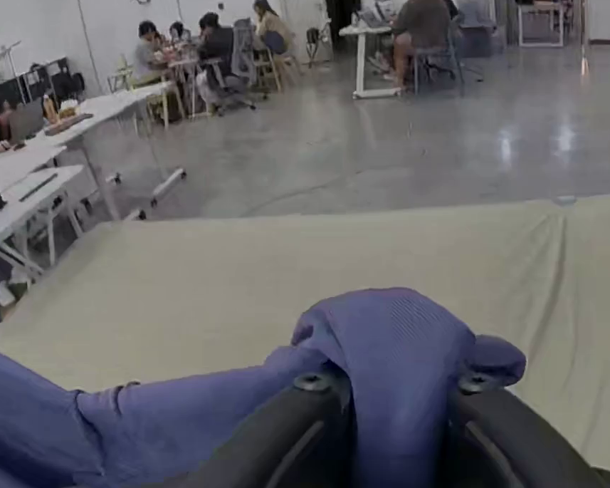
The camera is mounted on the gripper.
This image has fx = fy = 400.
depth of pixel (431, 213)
The camera is 114.0 cm from pixel (431, 213).

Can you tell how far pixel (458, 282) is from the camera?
About 87.5 cm.

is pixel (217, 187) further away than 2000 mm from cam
yes

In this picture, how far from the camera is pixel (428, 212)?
It's roughly 114.4 cm from the lens.

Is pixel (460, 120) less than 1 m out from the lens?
no

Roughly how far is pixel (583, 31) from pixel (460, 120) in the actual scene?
Best guess: 443.6 cm.

